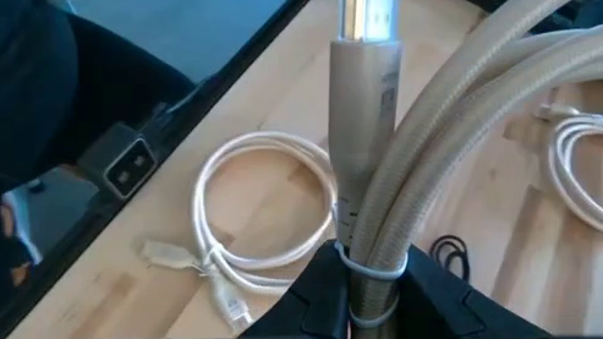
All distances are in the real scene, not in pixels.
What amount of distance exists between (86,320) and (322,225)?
19.5 centimetres

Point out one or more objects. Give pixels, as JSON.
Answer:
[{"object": "bundled beige USB cable", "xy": [367, 149]}]

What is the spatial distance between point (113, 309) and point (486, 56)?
0.32 metres

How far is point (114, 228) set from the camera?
1.121ft

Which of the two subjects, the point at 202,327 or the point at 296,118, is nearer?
the point at 202,327

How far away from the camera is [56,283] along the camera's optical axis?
1.043 feet

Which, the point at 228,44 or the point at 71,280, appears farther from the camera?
the point at 228,44

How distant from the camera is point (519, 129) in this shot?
16.81 inches

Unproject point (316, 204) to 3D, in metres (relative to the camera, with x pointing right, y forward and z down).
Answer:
(0.015, 0.366, 0.033)

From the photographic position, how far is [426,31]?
486mm

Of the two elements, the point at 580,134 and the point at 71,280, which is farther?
the point at 580,134

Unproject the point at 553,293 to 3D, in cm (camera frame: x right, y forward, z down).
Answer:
(23.4, 34.2, 11.4)

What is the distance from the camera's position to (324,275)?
0.08 meters

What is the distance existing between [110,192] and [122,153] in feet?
0.12

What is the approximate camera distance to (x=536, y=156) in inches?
16.22

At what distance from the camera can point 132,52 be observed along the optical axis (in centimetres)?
39.8

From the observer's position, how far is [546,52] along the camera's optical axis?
0.08 meters

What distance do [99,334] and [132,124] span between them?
0.17 meters
